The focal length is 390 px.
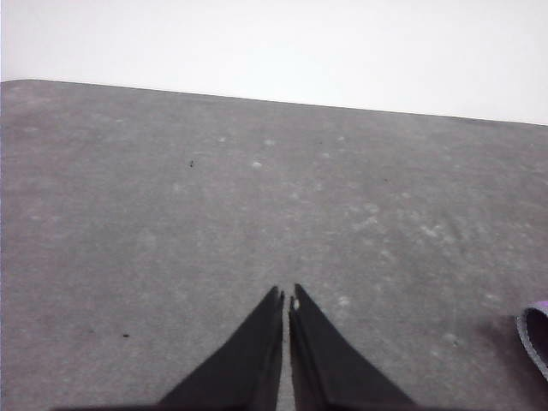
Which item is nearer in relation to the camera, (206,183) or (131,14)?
(206,183)

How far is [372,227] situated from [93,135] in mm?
366

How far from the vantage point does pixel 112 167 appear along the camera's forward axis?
0.43 meters

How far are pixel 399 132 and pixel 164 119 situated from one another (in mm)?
371

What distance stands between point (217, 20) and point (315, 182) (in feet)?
1.16

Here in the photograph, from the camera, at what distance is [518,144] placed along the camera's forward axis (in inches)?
25.58

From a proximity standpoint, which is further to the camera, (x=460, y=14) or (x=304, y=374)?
(x=460, y=14)

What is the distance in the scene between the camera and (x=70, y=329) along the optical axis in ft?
0.82

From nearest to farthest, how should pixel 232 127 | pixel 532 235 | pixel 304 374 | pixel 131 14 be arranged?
pixel 304 374, pixel 532 235, pixel 232 127, pixel 131 14

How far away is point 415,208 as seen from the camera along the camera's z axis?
430 millimetres

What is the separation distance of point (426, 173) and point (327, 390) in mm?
482

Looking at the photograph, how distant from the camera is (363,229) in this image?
1.262 feet

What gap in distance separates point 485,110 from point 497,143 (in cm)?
11.7

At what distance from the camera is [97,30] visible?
630 mm

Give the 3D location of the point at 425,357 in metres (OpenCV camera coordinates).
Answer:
(0.093, 0.101, 0.260)

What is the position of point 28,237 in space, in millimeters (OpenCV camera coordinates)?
(-209, 27, 319)

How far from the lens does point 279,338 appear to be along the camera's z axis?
102mm

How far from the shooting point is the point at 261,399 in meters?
0.08

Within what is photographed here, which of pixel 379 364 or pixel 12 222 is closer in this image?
pixel 379 364

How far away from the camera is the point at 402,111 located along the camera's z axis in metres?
0.73

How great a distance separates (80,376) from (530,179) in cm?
56.2

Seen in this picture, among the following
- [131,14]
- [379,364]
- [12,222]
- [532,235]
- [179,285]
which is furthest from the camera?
[131,14]

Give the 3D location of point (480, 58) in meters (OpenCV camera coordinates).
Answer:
(0.339, -0.254, 0.679)
